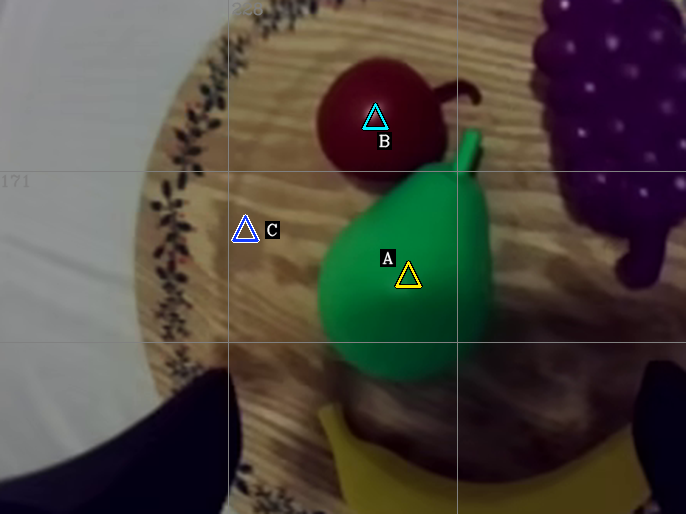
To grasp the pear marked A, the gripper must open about 62 mm.
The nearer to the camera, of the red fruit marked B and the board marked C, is the red fruit.
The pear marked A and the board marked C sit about 117 mm from each other.
